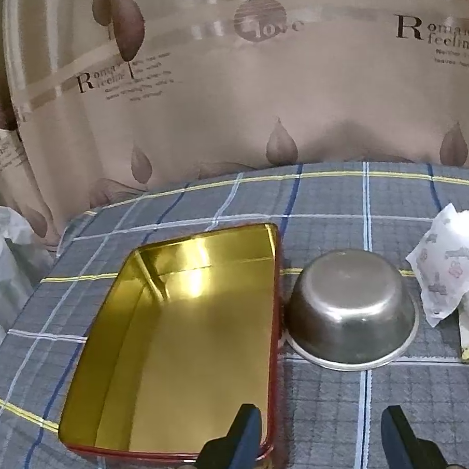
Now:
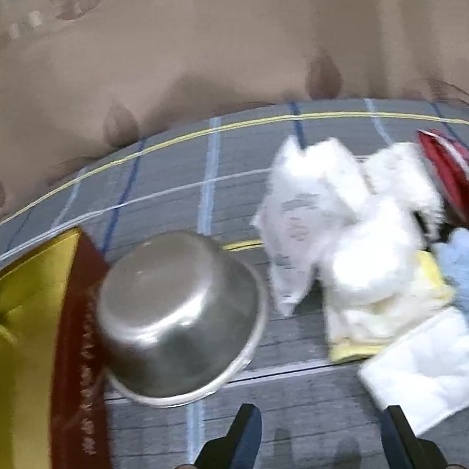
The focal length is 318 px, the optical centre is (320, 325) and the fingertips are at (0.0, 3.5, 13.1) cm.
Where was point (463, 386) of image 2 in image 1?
out of view
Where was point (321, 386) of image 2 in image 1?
[453, 374]
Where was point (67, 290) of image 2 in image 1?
[274, 270]
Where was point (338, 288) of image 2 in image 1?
out of view
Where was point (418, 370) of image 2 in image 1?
out of view
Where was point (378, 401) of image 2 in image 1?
out of view
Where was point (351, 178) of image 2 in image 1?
out of view
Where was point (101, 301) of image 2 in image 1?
[307, 284]
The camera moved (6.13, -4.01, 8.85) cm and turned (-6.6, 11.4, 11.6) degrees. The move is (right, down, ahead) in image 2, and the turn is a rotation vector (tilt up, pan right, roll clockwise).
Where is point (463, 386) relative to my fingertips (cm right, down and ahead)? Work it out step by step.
In image 1: out of view, so can't triangulate
Estimated depth ≈ 14.4 cm
Right of the camera ≈ 7.1 cm
Down from the camera ≈ 3.1 cm
From the fingertips = (right, down, depth) - fingertips = (7.1, 3.1, 14.4) - (0.0, 3.5, 13.1) = (7.1, -0.4, 1.3) cm
If I closed now, would that point be between the fingertips? no
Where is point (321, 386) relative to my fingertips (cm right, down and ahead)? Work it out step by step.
In image 1: (453, 374)
Lens distortion: significant, but it mostly cancels in the depth
Without the rotation = (453, 374) rotated by (6.6, -11.4, -11.6) degrees = (386, 316)
Parallax in y = 316 - 386 = -70 px
Pixels from centre = 316 - 325 = -9 px
Depth = (focal length · move down - pixels from centre · move ahead) / parallax = (318 · (-4.01) - (-9) · 8.85) / (-70) = (-1275.18 - (-79.65)) / (-70) = -1195.53 / (-70) = 17.1 cm
Right of the camera = (x - centre x) · depth / focal length = (321 - 320) · 17.1 / 318 = 0.1 cm
Down from the camera = (y - centre y) · depth / focal length = (386 - 325) · 17.1 / 318 = 3.3 cm
From the fingertips = (right, down, depth) - fingertips = (0.1, 3.3, 17.1) - (0.0, 3.5, 13.1) = (0.1, -0.2, 4.0) cm
If I closed now, would that point be between the fingertips? no
